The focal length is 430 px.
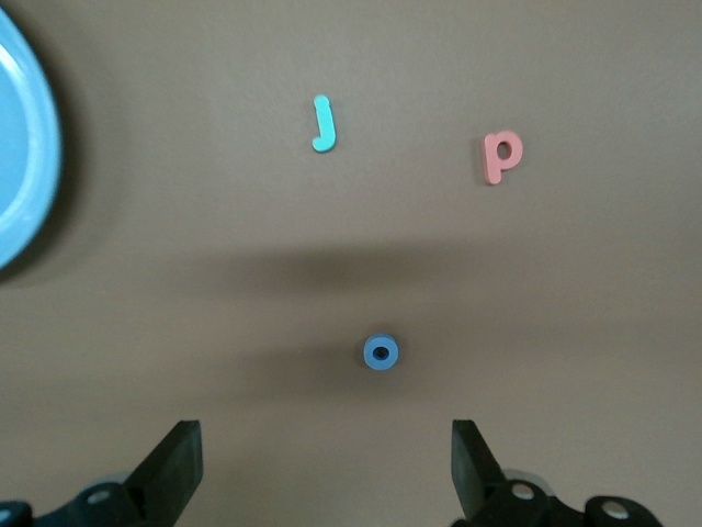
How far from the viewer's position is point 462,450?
5.18 inches

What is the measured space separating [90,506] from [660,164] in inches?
14.30

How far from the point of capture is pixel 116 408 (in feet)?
0.987

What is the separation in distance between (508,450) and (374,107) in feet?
0.902

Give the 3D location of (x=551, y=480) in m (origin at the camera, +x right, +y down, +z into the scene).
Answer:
(0.158, 0.170, 0.338)

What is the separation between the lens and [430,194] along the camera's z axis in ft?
0.945

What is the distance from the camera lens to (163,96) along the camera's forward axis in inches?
10.39

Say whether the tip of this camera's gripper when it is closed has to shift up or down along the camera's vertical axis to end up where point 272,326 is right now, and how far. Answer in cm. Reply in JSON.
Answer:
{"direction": "up", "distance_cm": 2.2}

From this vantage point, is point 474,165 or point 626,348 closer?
point 474,165

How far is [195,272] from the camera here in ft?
0.940

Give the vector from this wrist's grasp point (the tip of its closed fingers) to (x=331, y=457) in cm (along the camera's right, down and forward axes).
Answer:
(-0.7, 8.0, 15.6)

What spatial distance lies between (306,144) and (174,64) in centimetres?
9.3

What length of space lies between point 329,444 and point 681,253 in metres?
0.296

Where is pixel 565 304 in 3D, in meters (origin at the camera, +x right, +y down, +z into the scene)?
(0.155, 0.027, 0.310)

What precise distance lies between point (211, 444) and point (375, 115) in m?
0.260

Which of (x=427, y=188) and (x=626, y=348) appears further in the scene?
(x=626, y=348)

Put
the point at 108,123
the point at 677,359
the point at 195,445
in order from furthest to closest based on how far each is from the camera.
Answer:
the point at 677,359 → the point at 108,123 → the point at 195,445

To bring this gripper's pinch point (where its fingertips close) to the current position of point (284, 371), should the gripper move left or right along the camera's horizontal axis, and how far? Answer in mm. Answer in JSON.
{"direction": "left", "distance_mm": 40}

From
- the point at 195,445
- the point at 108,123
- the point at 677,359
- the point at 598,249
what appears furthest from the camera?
the point at 677,359

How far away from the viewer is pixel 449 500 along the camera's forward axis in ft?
1.099

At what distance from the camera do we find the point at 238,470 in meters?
0.317

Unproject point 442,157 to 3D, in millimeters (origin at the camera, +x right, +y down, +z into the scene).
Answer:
(59, -74, 284)

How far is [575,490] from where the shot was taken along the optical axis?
1.122 feet

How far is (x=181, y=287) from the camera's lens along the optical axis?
11.32 inches

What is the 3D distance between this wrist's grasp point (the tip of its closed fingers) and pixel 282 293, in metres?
0.142

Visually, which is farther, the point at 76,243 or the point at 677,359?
the point at 677,359

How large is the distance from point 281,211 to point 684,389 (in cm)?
33.9
